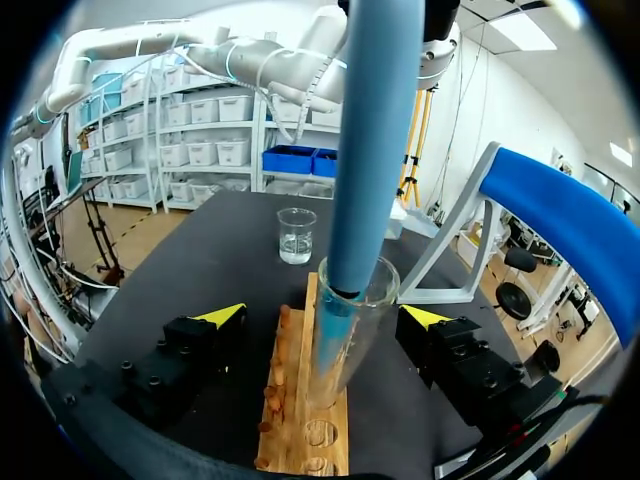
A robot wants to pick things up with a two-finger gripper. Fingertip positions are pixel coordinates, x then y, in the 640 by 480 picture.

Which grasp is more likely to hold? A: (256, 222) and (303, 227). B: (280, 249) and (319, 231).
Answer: B

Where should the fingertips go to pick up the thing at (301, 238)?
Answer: [[274, 236], [316, 241]]

